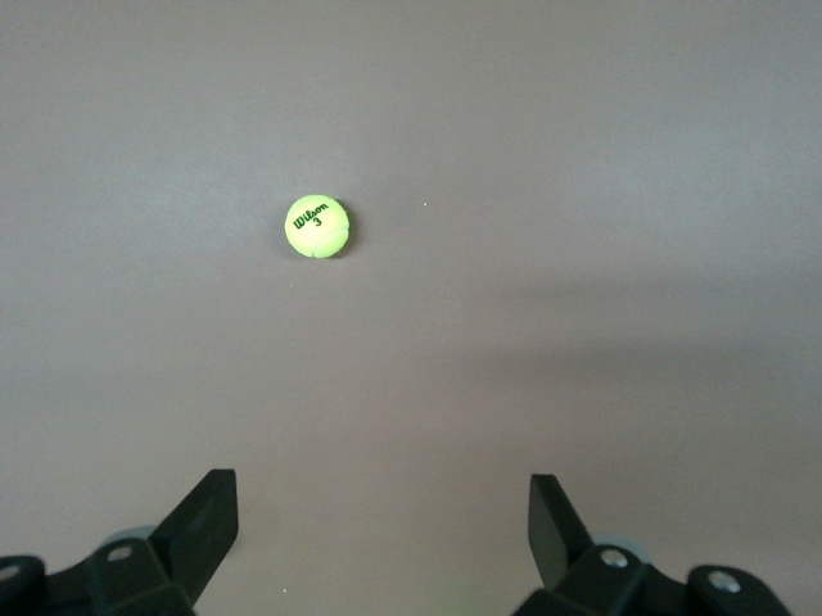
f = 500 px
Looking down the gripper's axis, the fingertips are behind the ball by 36 centimeters.
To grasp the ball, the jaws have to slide left.
